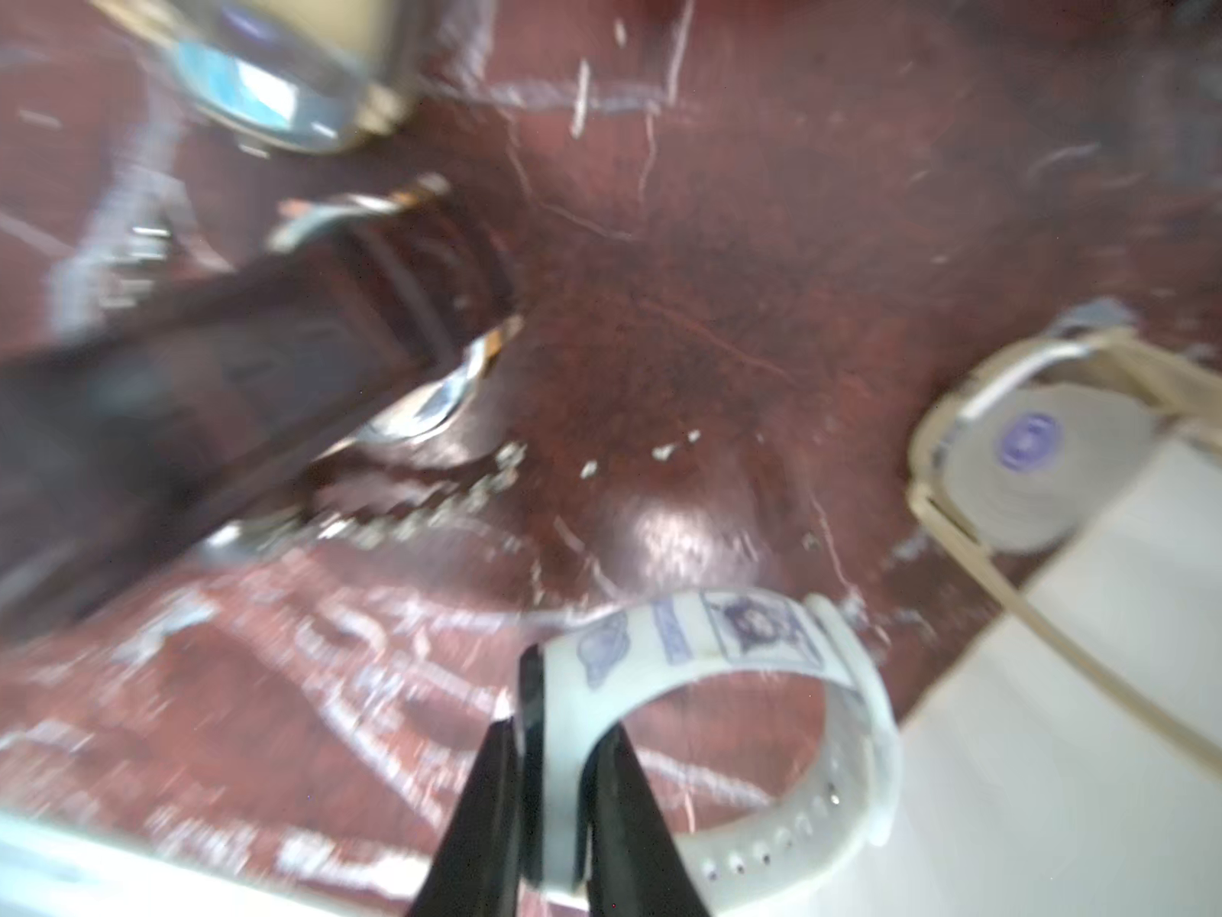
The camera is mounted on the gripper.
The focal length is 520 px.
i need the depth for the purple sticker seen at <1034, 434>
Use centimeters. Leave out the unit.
9
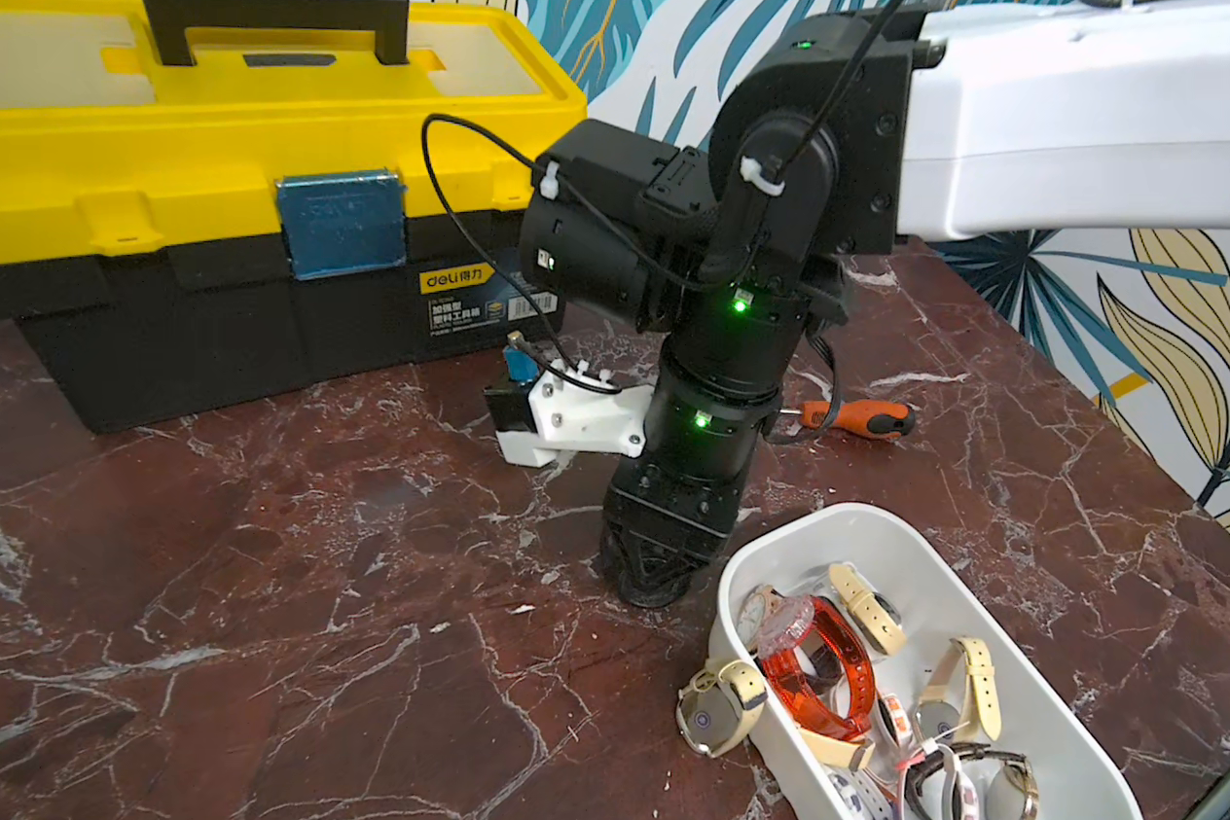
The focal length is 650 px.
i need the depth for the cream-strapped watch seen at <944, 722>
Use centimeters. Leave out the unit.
41
